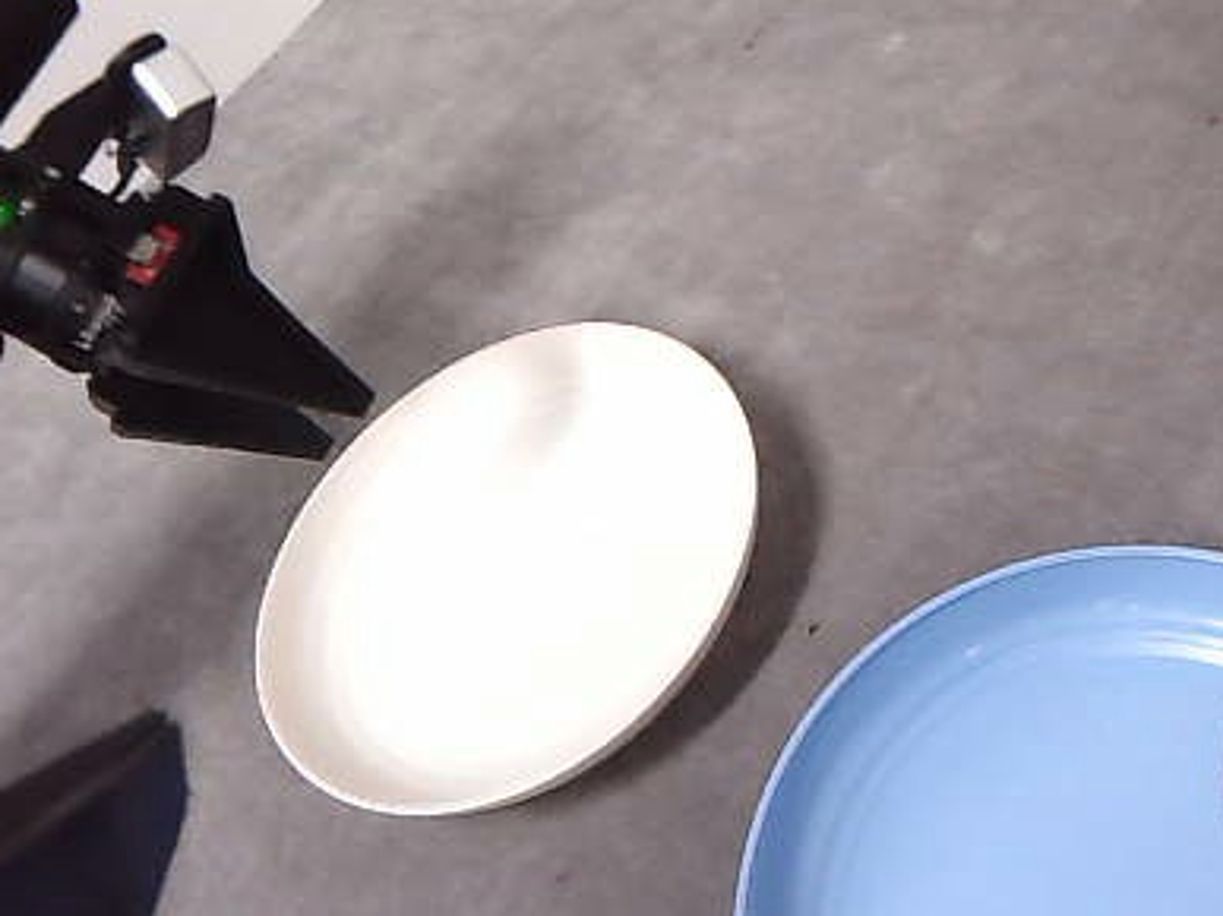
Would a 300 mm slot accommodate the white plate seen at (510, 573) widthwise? yep
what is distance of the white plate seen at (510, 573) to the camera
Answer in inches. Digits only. 20.4
